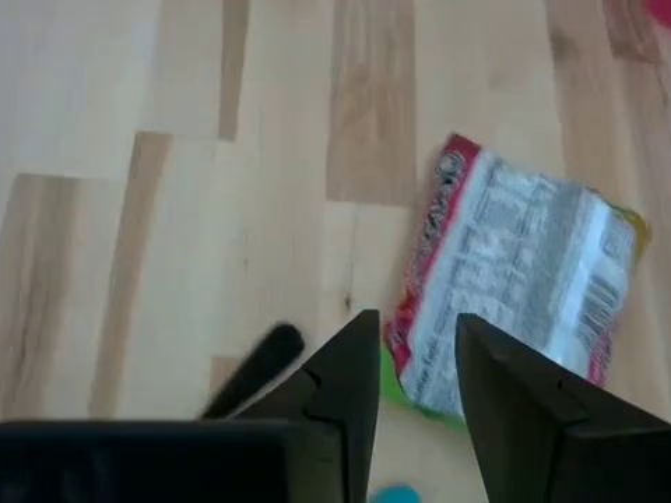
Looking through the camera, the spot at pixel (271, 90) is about 23 cm away.
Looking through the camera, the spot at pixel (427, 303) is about 17 cm away.
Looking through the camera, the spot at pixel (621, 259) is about 19 cm away.
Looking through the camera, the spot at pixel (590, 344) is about 17 cm away.
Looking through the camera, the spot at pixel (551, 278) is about 18 cm away.
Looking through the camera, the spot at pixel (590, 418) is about 6 cm away.
